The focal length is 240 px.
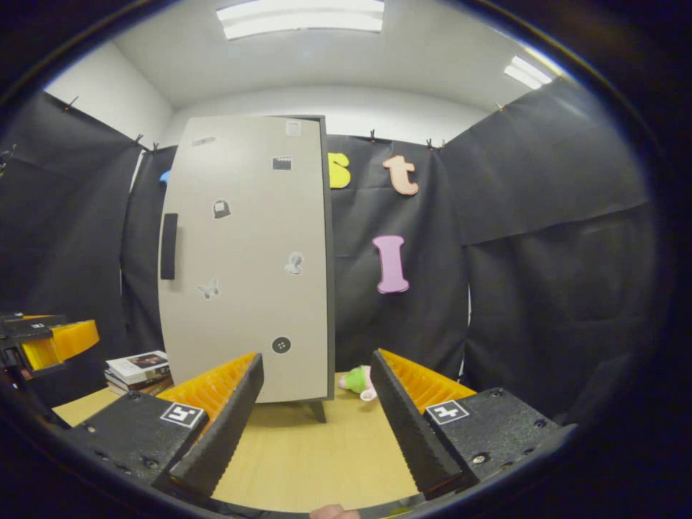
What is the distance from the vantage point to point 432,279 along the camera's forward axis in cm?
109.0

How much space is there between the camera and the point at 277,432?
0.426m

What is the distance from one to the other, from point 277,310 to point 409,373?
36.0 centimetres

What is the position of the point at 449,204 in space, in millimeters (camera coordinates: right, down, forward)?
(562, -331, 1125)

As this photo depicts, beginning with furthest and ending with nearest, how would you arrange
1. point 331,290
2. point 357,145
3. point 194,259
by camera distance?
1. point 357,145
2. point 331,290
3. point 194,259

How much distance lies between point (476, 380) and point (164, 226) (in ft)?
4.837

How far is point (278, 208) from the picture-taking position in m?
0.445

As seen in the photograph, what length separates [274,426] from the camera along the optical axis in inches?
17.96

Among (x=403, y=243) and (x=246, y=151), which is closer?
(x=246, y=151)

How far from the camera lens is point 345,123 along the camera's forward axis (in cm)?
114.8

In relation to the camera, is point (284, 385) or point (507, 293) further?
point (507, 293)

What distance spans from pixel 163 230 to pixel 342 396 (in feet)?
2.511

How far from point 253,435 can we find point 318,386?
25.6 cm

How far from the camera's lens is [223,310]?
0.380 meters

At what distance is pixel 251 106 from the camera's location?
1.104 m

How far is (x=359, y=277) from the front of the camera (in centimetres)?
104.9

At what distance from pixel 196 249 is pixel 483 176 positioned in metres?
1.195

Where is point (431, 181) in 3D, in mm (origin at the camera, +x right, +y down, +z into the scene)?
(481, -480, 1148)

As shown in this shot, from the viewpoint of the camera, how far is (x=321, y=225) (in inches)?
19.12

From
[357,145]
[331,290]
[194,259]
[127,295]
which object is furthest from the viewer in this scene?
[357,145]

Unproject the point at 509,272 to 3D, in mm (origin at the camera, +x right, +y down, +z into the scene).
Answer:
(747, 57, 859)

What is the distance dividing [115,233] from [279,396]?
1.068 m
